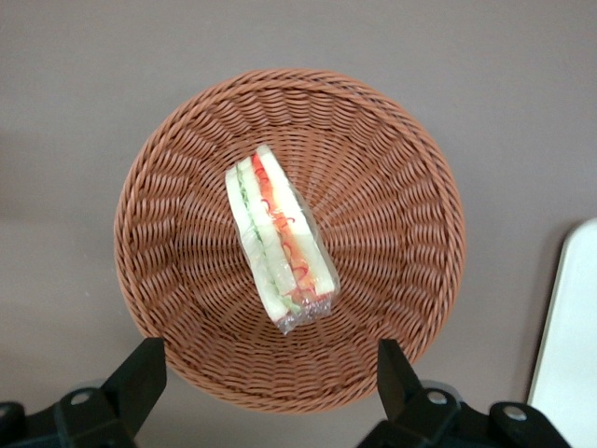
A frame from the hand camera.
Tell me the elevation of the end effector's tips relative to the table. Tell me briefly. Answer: The drop is 0.195 m.
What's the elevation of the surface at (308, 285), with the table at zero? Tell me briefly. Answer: It's 0.127 m up.
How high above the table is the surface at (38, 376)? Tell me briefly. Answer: It's 0.000 m up.
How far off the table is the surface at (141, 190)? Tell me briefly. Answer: Its height is 0.050 m.
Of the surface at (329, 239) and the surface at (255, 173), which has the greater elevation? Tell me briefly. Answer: The surface at (255, 173) is higher.
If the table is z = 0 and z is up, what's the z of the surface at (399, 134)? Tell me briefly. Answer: It's 0.053 m up.
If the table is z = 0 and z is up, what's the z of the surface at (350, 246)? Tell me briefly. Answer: Its height is 0.016 m.
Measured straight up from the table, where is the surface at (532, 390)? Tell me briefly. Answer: It's 0.000 m up.
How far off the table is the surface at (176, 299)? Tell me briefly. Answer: It's 0.025 m up.
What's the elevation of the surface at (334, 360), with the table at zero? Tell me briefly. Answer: It's 0.028 m up.
